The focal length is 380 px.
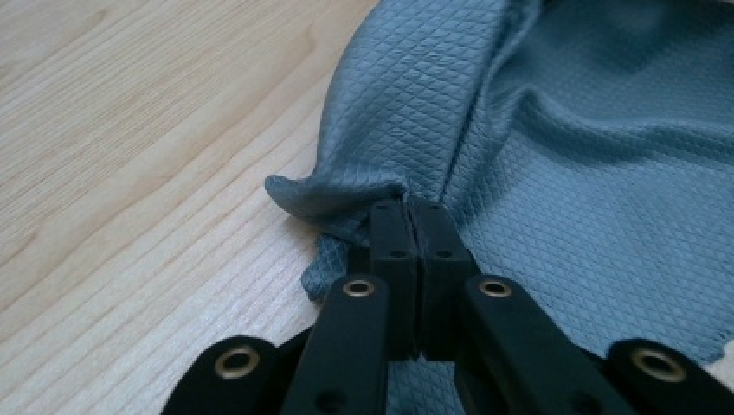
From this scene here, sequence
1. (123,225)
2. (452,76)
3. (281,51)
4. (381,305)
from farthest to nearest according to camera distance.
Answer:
(281,51), (123,225), (452,76), (381,305)

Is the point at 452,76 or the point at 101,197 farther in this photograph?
the point at 101,197

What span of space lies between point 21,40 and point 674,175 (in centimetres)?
27.4

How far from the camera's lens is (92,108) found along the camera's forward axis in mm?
154

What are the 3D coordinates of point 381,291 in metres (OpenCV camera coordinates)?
(0.003, 0.015, 0.069)

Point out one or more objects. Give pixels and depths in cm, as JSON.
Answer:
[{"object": "grey cloth", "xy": [561, 173], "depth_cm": 11.5}]

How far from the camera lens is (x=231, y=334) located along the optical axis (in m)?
0.106

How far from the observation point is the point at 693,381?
0.170 ft

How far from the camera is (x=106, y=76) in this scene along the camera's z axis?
0.163m

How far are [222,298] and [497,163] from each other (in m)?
0.094

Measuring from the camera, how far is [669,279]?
0.092m

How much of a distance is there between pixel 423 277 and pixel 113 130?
0.458 ft

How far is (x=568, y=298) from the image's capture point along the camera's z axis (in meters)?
0.092

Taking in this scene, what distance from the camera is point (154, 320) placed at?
0.109 m

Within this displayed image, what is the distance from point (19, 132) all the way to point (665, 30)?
257 mm

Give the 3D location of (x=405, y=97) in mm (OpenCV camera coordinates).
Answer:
(11, -29, 99)

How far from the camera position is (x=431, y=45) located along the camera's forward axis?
3.89 inches

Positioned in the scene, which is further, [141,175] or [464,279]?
[141,175]
